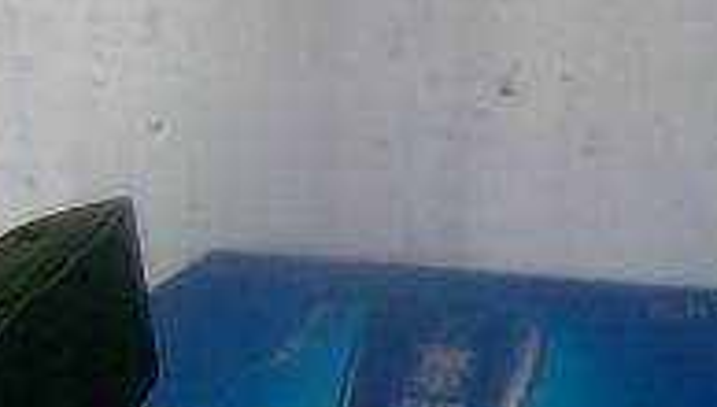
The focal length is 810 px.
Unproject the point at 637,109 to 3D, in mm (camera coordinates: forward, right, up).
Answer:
(319, 115, 39)

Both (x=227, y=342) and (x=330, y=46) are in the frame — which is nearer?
(x=227, y=342)

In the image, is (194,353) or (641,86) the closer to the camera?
(194,353)

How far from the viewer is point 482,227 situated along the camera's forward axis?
34.7 cm

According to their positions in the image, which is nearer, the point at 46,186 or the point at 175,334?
the point at 175,334

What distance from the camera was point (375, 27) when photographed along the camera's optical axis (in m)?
0.336

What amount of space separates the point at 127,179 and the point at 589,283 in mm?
212

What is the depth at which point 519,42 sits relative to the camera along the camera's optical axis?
0.324 m

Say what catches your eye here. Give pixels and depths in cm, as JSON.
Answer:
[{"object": "box", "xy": [511, 397], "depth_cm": 23.7}]

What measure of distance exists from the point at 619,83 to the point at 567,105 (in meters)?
0.023

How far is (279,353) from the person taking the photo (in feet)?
0.866

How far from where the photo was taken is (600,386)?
0.800ft

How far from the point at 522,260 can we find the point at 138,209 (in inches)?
6.93

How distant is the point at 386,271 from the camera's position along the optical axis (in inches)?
13.62

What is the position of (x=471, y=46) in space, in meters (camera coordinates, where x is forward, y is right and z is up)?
(0.329, 0.047, 0.065)

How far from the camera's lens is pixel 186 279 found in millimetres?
338

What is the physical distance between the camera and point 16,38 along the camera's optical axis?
37.4 centimetres

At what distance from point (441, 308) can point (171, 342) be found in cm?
9.7
